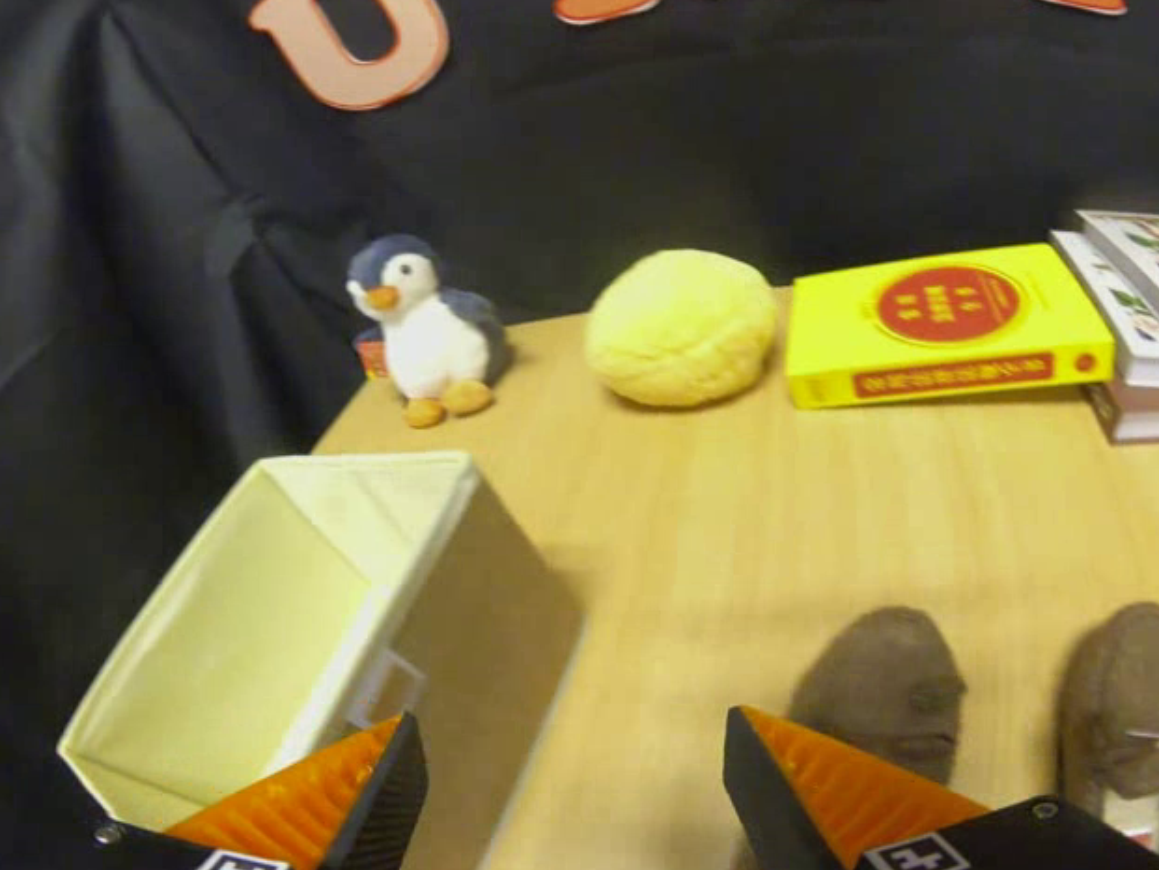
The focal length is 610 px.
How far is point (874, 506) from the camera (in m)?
0.383
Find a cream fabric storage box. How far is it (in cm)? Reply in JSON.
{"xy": [405, 624], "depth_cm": 24.3}
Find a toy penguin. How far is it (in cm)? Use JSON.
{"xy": [446, 340], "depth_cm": 61.7}
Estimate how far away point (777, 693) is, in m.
0.318
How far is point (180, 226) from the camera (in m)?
0.800
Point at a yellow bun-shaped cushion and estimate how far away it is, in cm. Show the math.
Position in the image: (678, 331)
Edge pixels: (586, 328), (775, 328)
Span in pixels = 775 - 586 = 189 px
Real span: about 16.0 cm
Distance = focal length * real span / span in pixels = 610 * 16.0 / 189 = 51.6 cm
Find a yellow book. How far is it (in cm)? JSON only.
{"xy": [969, 322], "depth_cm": 40.1}
